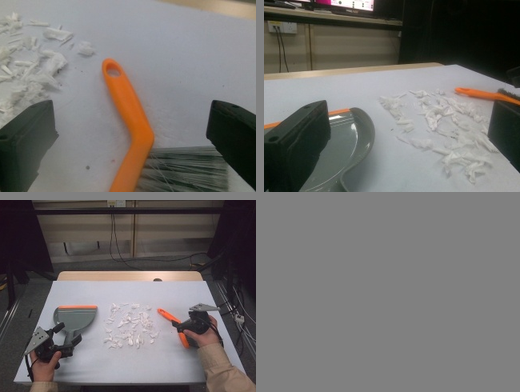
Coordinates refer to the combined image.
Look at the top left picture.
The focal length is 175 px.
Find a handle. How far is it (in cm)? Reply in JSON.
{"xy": [129, 111], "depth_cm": 16.6}
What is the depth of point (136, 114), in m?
0.16
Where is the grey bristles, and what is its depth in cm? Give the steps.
Pixel: (185, 171)
Edge pixels: (142, 169), (227, 169)
Size in pixels = 227 − 142 = 85 px
Physical size ≈ 6.8 cm
Depth = focal length × physical size / size in pixels = 175 × 6.8 / 85 = 14.0 cm
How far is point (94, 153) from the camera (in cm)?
15.3
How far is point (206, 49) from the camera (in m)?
0.22
